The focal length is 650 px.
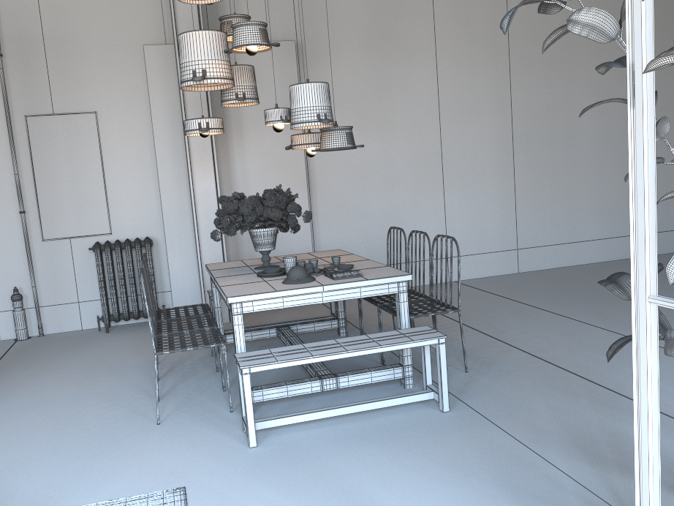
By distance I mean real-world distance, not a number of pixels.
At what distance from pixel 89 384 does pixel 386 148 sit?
444 cm

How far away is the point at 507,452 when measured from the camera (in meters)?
3.37

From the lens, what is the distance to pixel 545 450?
3.36 metres

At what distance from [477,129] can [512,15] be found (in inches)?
259

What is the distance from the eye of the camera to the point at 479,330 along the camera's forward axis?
5825mm

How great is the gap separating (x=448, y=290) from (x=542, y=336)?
91.4 inches

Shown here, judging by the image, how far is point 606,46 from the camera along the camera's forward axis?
8.57 m

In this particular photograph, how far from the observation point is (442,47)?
7959 mm

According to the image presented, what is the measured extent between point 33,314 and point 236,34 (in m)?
4.22

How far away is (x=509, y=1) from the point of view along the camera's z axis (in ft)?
26.7

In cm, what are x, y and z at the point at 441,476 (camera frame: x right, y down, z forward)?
(51, 109, 316)

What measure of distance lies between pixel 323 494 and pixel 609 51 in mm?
7616

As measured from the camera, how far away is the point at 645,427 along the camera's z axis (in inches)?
65.4

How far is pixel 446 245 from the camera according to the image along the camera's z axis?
15.6ft

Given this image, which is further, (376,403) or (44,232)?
(44,232)

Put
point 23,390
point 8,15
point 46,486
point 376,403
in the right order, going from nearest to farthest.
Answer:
point 46,486 → point 376,403 → point 23,390 → point 8,15

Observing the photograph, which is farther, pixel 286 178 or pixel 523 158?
pixel 523 158

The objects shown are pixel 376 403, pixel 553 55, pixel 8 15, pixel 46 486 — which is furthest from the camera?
pixel 553 55

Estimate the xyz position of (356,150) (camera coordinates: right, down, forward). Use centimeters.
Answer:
(23, -122, 779)

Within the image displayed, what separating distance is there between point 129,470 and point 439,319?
3615 millimetres

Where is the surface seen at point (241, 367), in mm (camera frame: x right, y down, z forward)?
(-530, 636, 3590)

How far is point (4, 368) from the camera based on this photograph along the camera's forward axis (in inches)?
227
